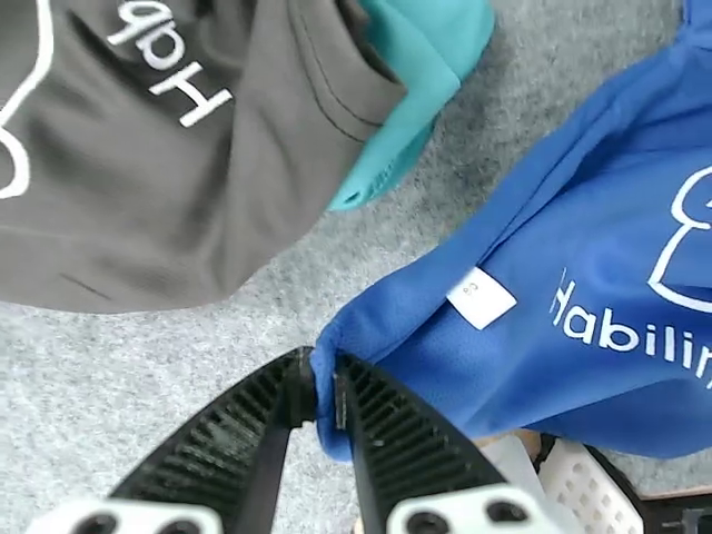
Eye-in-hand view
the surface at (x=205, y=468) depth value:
8.4 centimeters.
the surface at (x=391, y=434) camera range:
9.4 centimeters.
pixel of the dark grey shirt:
(x=144, y=144)
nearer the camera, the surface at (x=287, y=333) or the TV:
Not in the image.
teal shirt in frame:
Yep.
